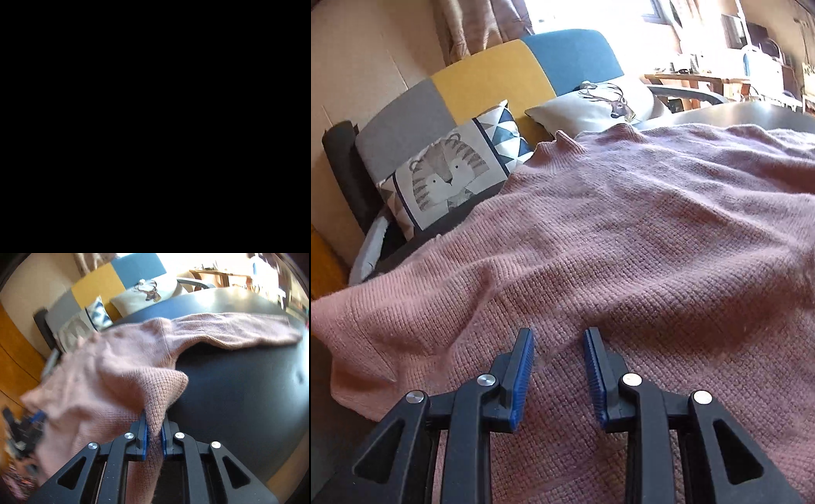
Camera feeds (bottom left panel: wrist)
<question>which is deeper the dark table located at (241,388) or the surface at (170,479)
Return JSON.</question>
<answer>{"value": "dark table located at (241,388)"}</answer>
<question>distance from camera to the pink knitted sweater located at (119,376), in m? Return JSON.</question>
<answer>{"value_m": 0.163}</answer>
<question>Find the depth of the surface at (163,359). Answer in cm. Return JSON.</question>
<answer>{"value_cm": 17.4}</answer>
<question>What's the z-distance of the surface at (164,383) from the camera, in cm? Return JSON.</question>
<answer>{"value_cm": 11.5}</answer>
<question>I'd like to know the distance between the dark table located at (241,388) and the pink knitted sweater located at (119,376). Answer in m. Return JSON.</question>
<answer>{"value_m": 0.173}</answer>
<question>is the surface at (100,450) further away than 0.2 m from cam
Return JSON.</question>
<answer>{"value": false}</answer>
